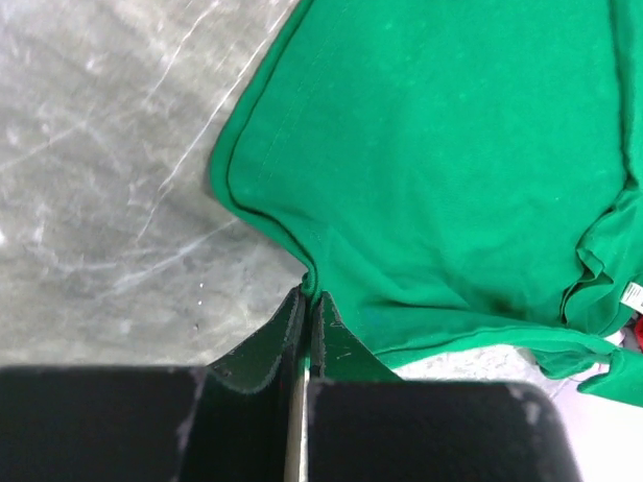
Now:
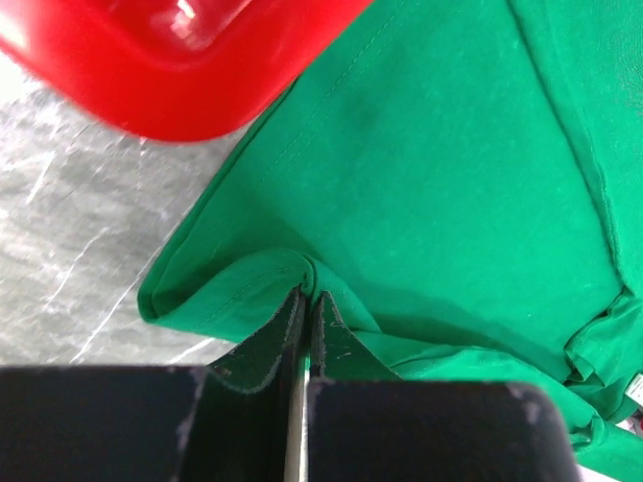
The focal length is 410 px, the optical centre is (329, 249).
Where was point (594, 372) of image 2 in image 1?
[603, 271]
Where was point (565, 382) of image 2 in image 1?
[575, 288]
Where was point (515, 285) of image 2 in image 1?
[548, 160]
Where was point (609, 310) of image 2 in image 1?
[613, 206]
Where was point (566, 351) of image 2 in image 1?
[578, 250]
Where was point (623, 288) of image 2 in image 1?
[627, 180]
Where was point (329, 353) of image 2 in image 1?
on the gripper
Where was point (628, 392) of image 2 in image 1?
[623, 300]
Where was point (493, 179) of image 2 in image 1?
[547, 22]
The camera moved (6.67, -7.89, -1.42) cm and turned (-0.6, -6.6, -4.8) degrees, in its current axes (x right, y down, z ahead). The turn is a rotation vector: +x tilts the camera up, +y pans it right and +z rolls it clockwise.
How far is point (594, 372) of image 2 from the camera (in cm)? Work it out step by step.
Same point in image 1: (603, 271)
Lens distortion: small
Corrected for the turn = (603, 271) rotated by (0.6, 6.6, 4.8) degrees = (674, 295)
Parallax in x = 674 - 594 = 80 px
Pixels from centre = 674 - 329 = 345 px
Depth = (focal length * move right - pixels from centre * move ahead) / parallax = (410 * 6.67 - 345 * (-1.42)) / 80 = (2734.7 - (-489.9)) / 80 = 3224.6 / 80 = 40.3 cm
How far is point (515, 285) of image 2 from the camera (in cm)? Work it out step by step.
Same point in image 1: (548, 160)
Lens distortion: small
Corrected for the turn = (548, 160) rotated by (0.6, 6.6, 4.8) degrees = (621, 171)
Parallax in y = 171 - 285 = -114 px
Pixels from centre = 171 - 249 = -78 px
Depth = (focal length * move down - pixels from centre * move ahead) / parallax = (410 * (-7.89) - (-78) * (-1.42)) / (-114) = (-3234.9 - 110.76) / (-114) = -3345.66 / (-114) = 29.3 cm
